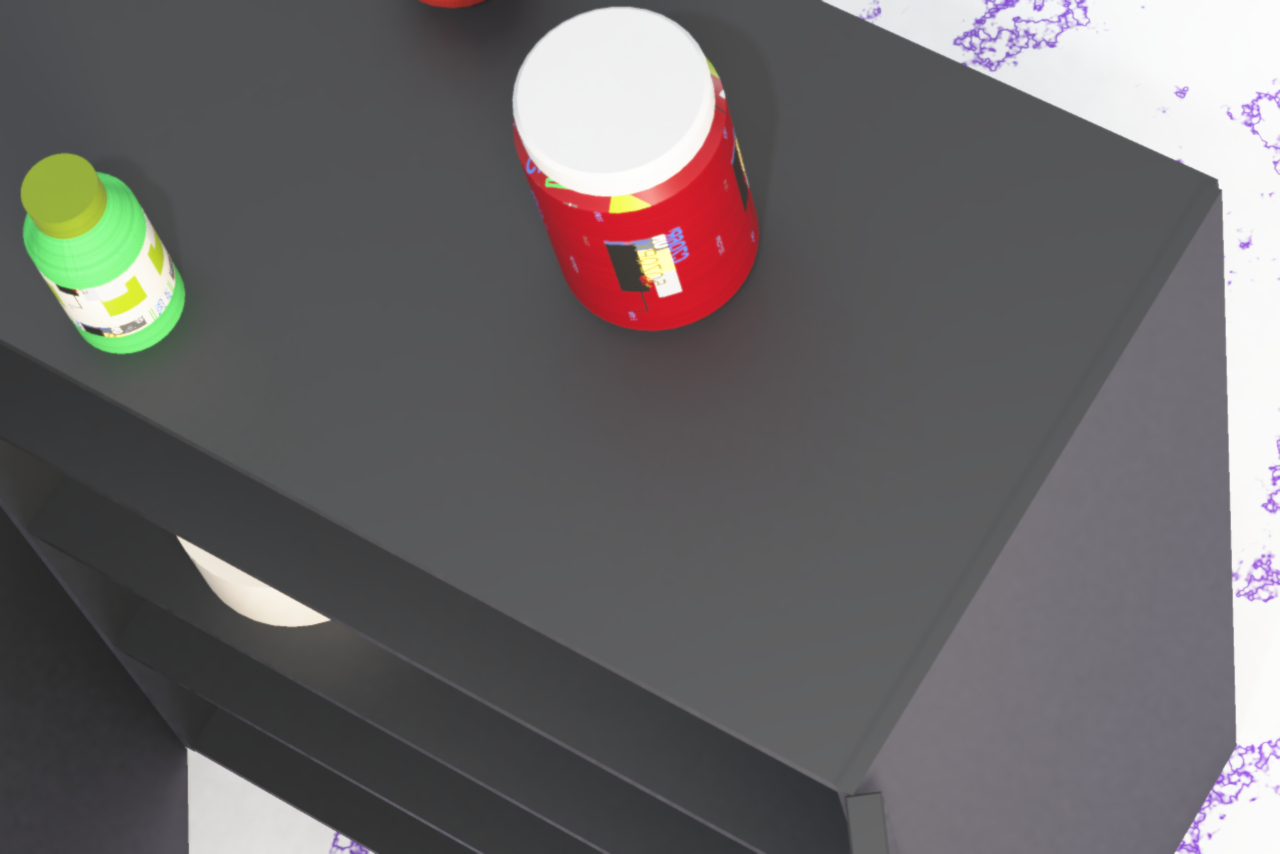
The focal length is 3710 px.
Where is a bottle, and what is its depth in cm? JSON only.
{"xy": [100, 255], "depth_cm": 141.5}
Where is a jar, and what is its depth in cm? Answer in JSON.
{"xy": [635, 168], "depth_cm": 133.6}
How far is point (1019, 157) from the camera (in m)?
1.45
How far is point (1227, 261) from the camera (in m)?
2.12
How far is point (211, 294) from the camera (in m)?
1.48
